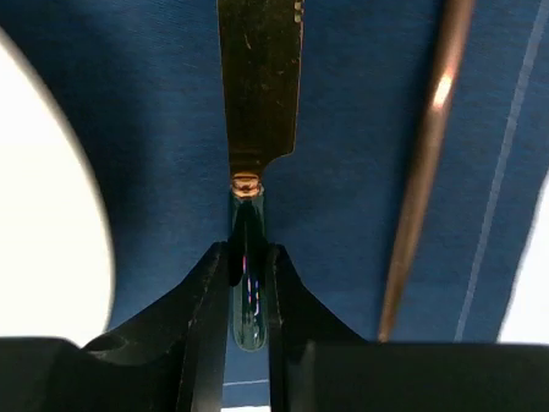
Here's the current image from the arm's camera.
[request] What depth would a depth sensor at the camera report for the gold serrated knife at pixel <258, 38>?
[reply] 9.8 centimetres
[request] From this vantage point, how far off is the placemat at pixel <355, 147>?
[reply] 14.0 centimetres
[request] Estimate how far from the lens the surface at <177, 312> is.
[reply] 9.1 centimetres
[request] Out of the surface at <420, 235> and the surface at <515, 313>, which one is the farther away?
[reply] the surface at <515, 313>
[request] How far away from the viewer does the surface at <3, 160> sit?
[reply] 12.2 centimetres
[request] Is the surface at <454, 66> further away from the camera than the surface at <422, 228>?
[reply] no
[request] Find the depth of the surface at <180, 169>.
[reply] 14.0 centimetres
